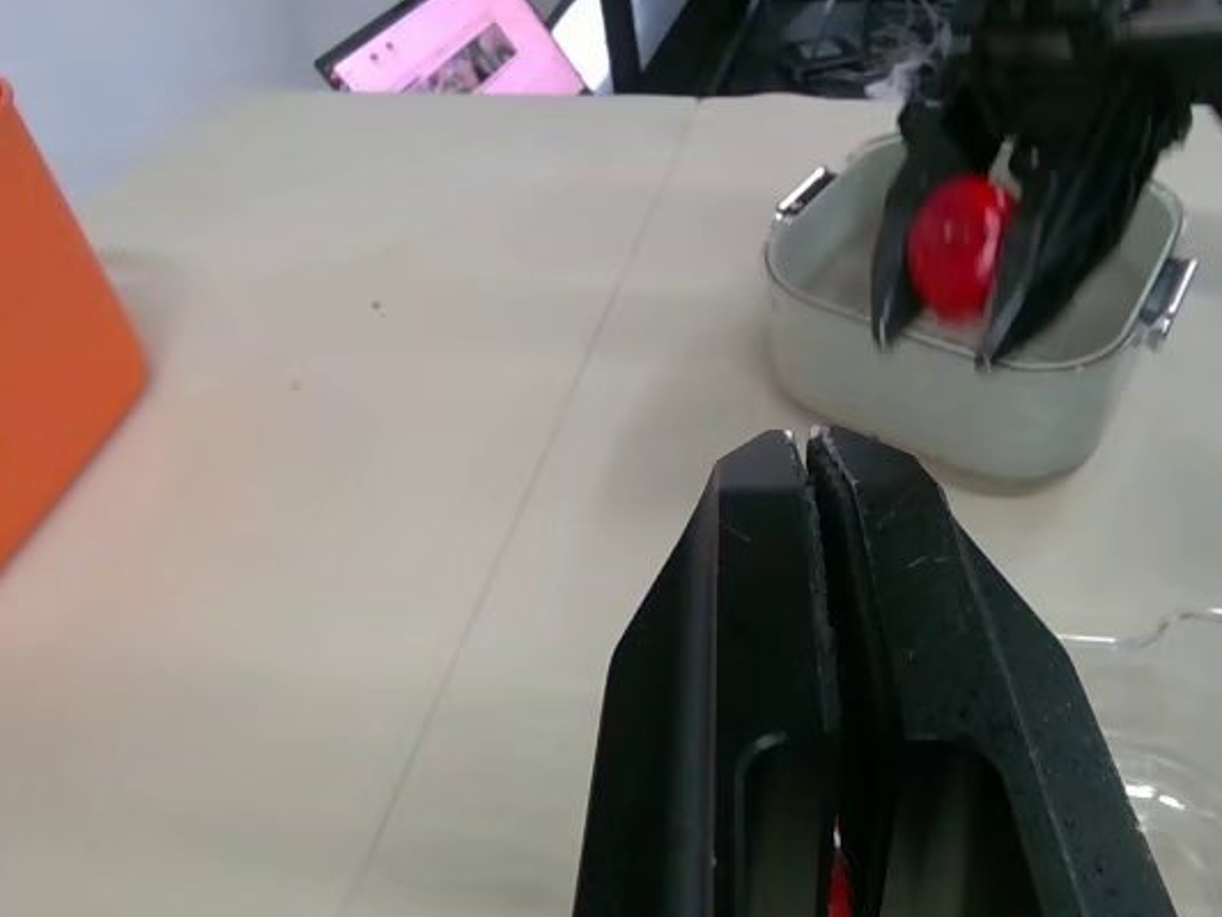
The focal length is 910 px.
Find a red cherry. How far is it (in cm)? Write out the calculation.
Position in the image: (954, 242)
Edge pixels: (935, 313), (973, 176)
Size in the image = sqrt((973 - 935)**2 + (313 - 176)**2) = 142 px
Actual size ~ 3.7 cm
Depth = focal length * actual size / size in the image = 910 * 3.7 / 142 = 23.7 cm
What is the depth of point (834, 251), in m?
0.419
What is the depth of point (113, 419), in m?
0.422
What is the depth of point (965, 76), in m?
0.222
